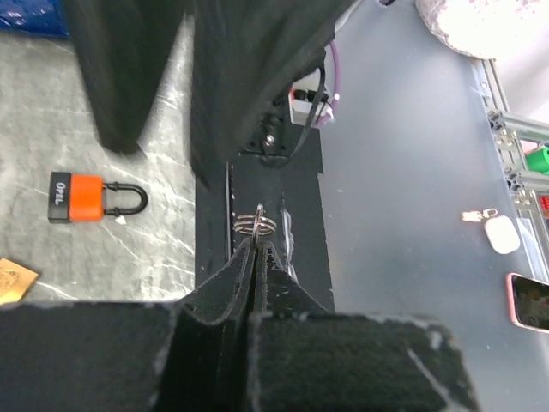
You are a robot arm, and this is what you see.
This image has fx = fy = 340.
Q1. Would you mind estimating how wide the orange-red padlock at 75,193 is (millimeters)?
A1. About 42 millimeters

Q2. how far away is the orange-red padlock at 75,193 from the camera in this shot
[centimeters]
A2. About 30.0 centimeters

